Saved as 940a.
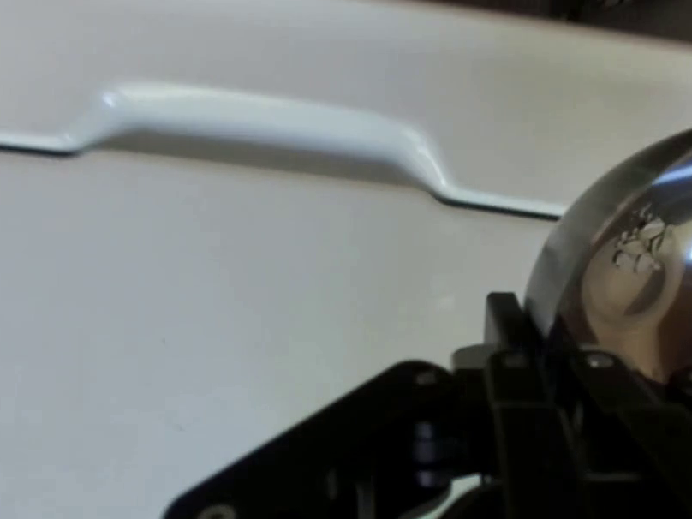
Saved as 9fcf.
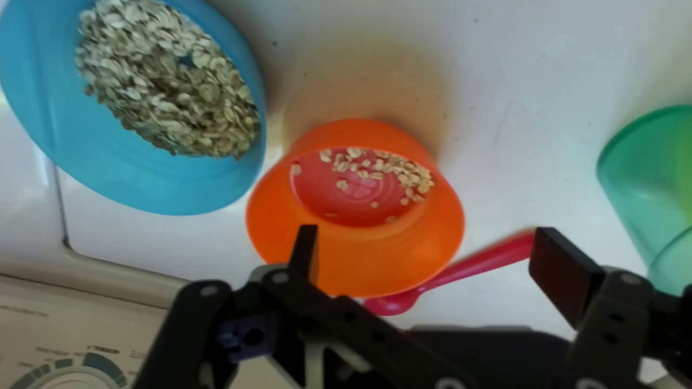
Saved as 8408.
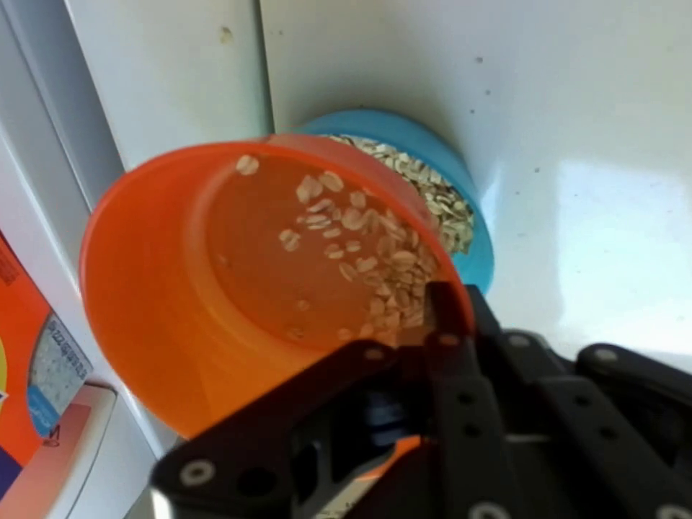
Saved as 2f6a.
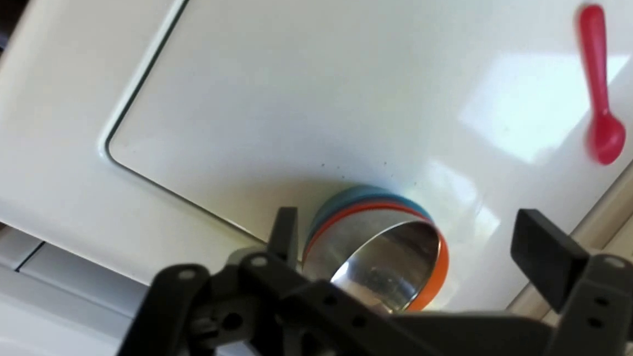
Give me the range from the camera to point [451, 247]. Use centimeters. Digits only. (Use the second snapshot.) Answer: 22.9
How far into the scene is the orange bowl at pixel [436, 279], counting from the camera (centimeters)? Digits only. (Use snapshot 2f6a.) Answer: 35.7
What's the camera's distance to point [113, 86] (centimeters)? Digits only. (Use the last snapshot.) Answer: 31.2
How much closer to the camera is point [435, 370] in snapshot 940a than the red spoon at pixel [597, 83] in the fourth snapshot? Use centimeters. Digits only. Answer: 24.1
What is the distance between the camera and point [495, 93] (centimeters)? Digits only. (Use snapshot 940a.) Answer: 26.9
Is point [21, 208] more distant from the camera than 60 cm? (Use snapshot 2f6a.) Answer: No.
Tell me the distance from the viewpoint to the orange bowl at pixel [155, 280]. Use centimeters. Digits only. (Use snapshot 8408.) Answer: 17.9
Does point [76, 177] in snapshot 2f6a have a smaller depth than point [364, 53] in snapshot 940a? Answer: No.
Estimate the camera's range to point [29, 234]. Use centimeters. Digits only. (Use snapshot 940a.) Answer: 27.8
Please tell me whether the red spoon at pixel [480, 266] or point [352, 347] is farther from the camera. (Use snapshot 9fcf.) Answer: red spoon at pixel [480, 266]
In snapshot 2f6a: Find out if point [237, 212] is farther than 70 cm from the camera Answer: No.
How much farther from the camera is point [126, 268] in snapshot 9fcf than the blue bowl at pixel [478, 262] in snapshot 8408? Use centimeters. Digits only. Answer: 10.8
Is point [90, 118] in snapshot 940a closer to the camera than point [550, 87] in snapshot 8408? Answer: No.
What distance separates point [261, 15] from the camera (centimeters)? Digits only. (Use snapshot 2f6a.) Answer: 30.9
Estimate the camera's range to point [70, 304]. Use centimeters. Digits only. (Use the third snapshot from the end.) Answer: 33.5
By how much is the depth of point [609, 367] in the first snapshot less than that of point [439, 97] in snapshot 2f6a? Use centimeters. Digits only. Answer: 22.6
